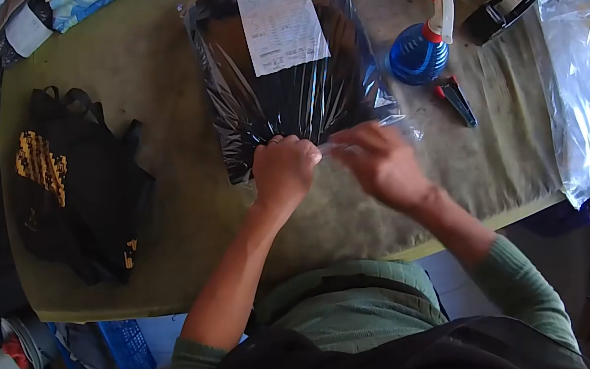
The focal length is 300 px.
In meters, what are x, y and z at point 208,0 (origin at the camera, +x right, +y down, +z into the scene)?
(-0.153, -0.306, 0.429)

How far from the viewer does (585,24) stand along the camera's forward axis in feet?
1.10

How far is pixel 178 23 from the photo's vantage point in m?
0.47

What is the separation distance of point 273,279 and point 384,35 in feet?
1.47

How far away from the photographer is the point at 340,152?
1.118 ft

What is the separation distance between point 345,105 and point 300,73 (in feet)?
0.26

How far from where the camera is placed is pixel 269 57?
40.2 centimetres

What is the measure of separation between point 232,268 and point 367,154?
19.1 centimetres

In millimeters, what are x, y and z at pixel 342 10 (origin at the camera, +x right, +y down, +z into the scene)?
(67, -264, 401)

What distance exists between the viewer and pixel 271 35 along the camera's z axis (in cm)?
39.8

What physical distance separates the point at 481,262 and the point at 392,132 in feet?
0.61

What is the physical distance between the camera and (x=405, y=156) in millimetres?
324

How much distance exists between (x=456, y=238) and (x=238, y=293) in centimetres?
25.0

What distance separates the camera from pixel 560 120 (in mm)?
407

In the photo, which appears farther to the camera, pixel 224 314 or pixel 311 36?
pixel 311 36

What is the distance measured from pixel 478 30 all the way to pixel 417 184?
34.3 cm

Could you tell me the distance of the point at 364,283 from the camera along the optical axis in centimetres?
37.2

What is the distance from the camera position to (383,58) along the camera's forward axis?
1.463 feet

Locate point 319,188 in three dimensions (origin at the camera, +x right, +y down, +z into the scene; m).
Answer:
(0.037, 0.006, 0.455)
